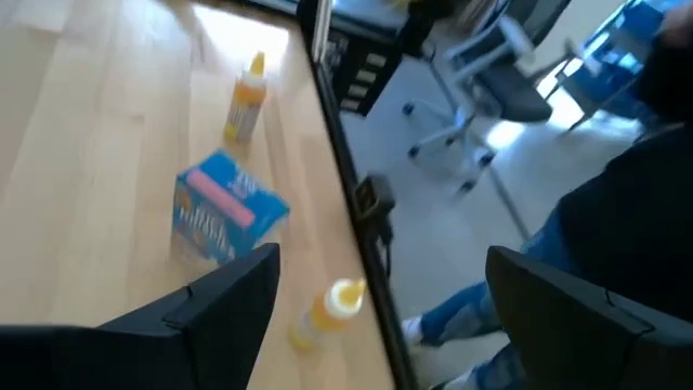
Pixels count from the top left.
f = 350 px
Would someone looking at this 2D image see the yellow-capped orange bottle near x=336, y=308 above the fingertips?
No.

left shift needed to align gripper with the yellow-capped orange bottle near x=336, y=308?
Yes.

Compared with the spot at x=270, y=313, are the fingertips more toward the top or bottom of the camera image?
The fingertips are closer to the top edge than the spot at x=270, y=313.

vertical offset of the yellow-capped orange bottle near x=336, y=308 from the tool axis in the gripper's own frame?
Move the gripper 0.113 m down.

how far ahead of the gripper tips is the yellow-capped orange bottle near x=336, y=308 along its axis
Close to 0.124 m.

